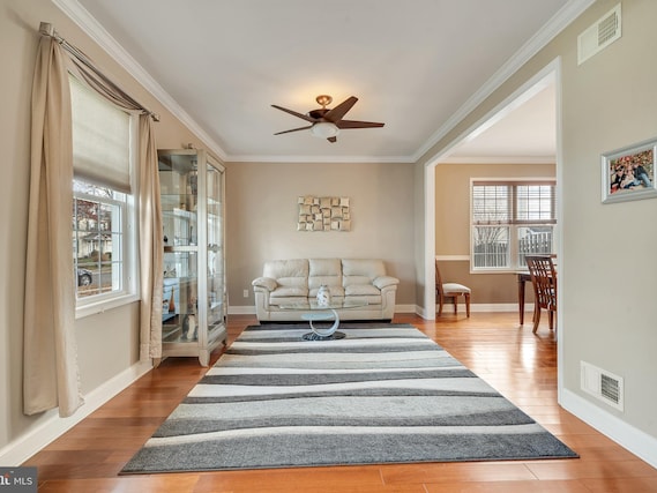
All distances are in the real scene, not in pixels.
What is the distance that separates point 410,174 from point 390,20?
3.77 meters

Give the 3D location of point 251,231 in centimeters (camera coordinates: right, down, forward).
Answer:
(-134, -26, 587)

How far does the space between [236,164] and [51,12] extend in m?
3.81

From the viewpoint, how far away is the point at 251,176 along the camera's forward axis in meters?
5.88

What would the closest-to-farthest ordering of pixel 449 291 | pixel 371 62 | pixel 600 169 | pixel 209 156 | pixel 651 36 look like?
pixel 651 36 → pixel 600 169 → pixel 371 62 → pixel 209 156 → pixel 449 291

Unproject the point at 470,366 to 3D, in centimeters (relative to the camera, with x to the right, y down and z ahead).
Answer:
(134, 113, 320)

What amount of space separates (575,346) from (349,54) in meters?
2.75

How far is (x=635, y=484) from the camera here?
64.5 inches

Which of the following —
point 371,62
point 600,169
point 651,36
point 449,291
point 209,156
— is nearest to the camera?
point 651,36

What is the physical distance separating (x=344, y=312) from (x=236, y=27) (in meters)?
3.75

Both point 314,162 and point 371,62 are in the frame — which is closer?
point 371,62

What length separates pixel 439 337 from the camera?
4.20 meters

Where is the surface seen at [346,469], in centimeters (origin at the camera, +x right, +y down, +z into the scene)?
(9, 114, 173)

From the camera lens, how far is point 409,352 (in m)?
3.56

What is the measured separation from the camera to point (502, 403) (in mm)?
2432

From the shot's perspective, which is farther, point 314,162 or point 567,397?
point 314,162

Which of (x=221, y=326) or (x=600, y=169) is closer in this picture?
(x=600, y=169)

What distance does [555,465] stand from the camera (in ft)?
5.80

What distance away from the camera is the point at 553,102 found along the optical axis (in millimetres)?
3793

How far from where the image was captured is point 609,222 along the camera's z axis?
203cm

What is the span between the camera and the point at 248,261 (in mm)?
5848

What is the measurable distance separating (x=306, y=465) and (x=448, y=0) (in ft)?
9.47

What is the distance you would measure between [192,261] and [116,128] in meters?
1.38
